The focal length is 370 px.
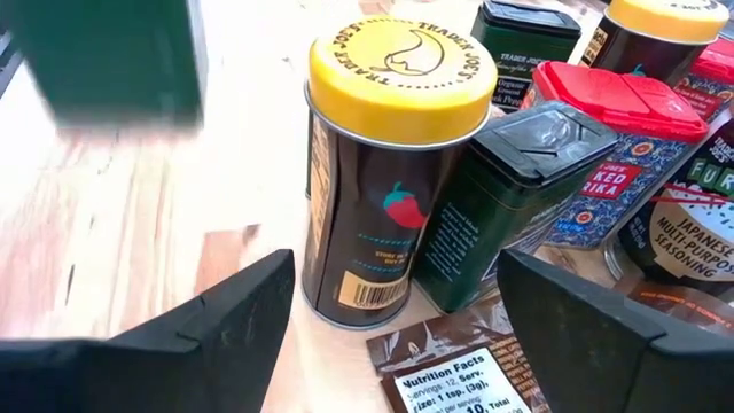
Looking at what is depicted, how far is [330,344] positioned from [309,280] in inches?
1.05

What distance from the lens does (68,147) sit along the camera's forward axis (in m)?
0.205

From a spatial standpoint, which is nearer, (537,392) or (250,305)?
(250,305)

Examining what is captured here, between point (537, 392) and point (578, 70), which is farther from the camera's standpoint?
point (578, 70)

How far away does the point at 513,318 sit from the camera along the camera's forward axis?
103 mm

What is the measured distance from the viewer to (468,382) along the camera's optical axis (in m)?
0.137

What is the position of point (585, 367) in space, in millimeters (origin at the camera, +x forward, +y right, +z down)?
(73, 44, 32)

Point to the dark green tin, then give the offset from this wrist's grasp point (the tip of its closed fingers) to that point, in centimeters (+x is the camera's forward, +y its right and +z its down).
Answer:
(522, 196), offset (0.6, 3.8, -2.1)

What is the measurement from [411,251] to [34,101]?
0.839ft

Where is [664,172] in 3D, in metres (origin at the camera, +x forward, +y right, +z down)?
(0.162, 0.131, -0.014)

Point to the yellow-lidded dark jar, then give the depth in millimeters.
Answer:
(395, 172), 99 millimeters

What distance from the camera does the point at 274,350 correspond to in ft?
0.297

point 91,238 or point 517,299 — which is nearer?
point 517,299

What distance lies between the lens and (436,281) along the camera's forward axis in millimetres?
156

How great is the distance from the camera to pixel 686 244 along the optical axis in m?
0.157

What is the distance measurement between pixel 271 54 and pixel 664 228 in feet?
0.989

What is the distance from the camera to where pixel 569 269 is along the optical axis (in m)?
0.192

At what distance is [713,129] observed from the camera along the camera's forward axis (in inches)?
5.87

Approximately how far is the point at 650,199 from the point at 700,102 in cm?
9.2
